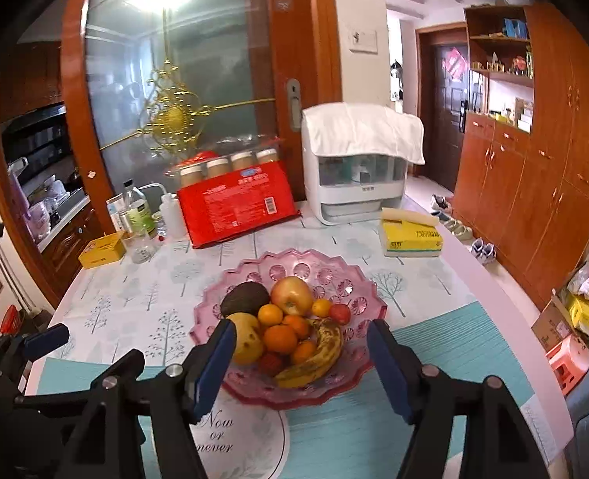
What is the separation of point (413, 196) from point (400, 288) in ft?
7.731

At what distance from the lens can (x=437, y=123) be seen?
2.415 m

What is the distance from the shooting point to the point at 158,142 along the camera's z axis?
61.4cm

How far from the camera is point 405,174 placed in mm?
553

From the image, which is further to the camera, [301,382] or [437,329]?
[437,329]

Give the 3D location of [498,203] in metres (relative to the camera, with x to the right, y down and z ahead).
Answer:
(1.585, -0.322, 1.346)

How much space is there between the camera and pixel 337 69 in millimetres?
539

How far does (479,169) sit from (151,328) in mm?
2257

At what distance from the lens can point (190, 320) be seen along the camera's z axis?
392mm

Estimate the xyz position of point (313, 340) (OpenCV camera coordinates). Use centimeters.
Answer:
(2.6, 14.1, 31.5)

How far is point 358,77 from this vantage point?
1.832 ft

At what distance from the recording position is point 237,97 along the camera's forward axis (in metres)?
0.598

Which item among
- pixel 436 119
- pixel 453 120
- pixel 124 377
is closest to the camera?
pixel 124 377

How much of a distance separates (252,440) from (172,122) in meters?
0.767

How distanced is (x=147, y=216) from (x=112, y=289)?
24.7 centimetres

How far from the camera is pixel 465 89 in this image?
173.7cm

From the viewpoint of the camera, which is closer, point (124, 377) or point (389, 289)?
point (124, 377)
